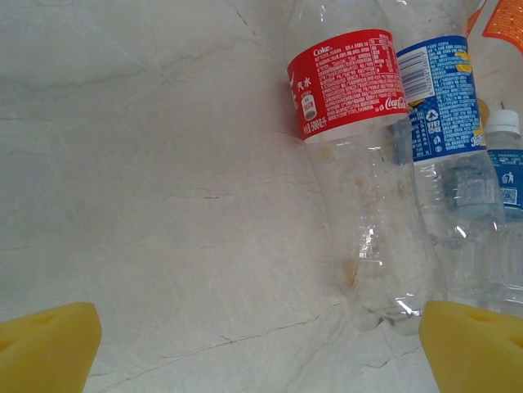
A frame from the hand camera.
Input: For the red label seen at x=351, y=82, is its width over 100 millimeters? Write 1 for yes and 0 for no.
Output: 0
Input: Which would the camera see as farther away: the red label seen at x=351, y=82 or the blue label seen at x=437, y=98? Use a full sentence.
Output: In this photo, of the red label seen at x=351, y=82 and the blue label seen at x=437, y=98, the more distant one is the blue label.
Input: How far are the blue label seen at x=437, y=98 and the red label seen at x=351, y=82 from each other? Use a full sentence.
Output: The blue label seen at x=437, y=98 and the red label seen at x=351, y=82 are 8.1 centimeters apart.
